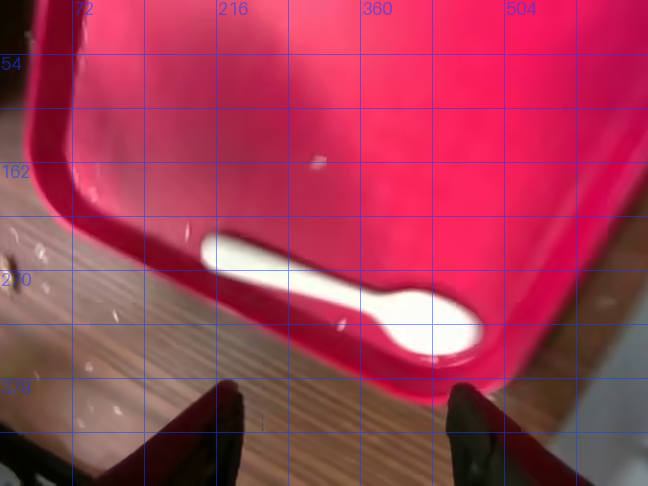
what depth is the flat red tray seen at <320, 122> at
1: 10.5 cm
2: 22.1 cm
2: 22.1 cm
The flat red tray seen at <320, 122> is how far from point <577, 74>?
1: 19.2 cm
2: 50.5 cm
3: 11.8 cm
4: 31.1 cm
3: 11.8 cm
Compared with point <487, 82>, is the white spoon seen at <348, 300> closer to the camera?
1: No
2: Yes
1: No
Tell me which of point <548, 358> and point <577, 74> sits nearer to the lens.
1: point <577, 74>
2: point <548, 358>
1: point <577, 74>
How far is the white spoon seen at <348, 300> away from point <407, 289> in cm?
3.2 cm.
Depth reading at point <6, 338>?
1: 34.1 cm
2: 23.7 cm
1: 34.1 cm
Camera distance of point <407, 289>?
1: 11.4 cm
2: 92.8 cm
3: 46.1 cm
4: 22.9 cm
4: 22.9 cm
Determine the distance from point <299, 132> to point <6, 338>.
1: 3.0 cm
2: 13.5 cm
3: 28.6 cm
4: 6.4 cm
3: 28.6 cm
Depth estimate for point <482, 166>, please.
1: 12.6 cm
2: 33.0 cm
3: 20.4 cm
3: 20.4 cm
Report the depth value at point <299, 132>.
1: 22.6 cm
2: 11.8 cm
1: 22.6 cm
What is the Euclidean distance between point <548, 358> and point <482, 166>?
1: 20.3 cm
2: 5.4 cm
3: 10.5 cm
3: 10.5 cm
